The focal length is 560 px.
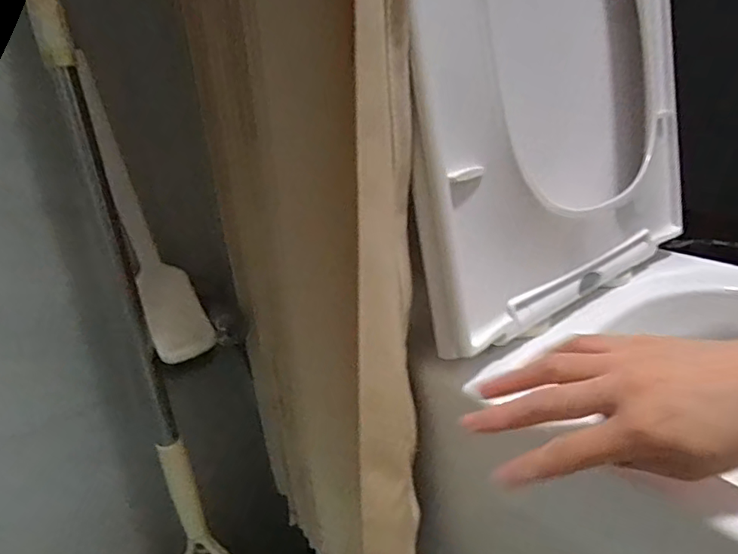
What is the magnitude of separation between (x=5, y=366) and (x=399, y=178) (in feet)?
1.210

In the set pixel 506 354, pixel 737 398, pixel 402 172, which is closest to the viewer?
pixel 737 398

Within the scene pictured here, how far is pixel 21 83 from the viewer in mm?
401

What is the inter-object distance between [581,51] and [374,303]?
407 mm

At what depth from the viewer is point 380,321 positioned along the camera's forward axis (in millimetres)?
353

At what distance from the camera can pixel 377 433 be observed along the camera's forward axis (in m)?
0.378

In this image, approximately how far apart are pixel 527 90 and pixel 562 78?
46mm

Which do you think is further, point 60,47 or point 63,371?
point 63,371

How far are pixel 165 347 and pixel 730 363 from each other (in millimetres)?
406

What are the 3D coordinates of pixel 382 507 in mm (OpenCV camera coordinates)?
(9, 164, 395)

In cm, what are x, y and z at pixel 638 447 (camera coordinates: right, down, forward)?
(14.0, 8.8, 28.8)

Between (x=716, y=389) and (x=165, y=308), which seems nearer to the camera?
(x=716, y=389)

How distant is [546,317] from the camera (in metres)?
0.477

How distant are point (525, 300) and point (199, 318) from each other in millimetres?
284

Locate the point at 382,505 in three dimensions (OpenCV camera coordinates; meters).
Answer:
(0.009, 0.162, 0.395)

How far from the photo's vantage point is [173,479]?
51.3 centimetres

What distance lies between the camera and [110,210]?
43.6 centimetres

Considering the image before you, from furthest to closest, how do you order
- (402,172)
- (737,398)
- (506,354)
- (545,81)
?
(545,81) → (506,354) → (402,172) → (737,398)

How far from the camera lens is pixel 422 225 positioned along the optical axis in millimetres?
394

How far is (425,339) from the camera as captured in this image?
0.430 metres

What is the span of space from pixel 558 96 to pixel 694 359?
0.438m

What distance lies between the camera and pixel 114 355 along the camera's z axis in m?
0.514

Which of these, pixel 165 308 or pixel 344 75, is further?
pixel 165 308
